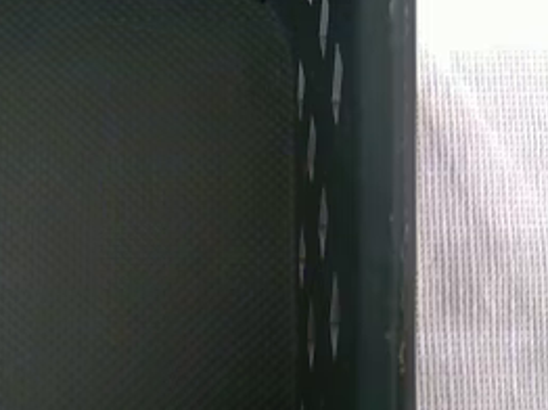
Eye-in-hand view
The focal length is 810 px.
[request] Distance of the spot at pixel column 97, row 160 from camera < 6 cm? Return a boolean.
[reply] False
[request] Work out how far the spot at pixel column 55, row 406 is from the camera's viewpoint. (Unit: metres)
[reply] 0.129 m
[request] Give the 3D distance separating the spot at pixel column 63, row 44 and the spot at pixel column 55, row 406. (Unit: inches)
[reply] 2.4 in
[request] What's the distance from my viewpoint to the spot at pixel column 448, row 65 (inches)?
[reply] 5.6 in
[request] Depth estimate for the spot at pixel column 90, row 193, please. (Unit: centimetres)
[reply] 13.5 cm
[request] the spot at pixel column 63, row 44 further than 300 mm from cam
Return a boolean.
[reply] False
